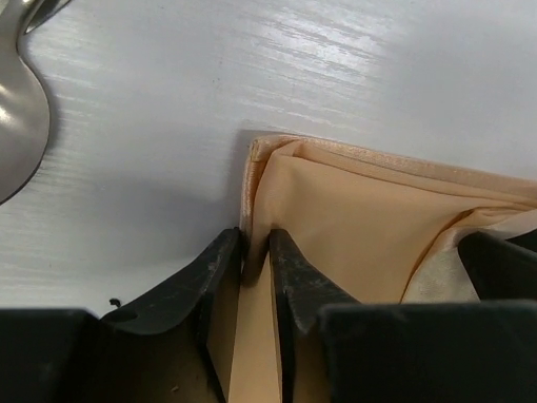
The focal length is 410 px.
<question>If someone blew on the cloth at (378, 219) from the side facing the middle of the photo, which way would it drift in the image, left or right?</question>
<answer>right</answer>
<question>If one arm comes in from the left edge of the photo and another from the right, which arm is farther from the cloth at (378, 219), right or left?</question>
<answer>left</answer>
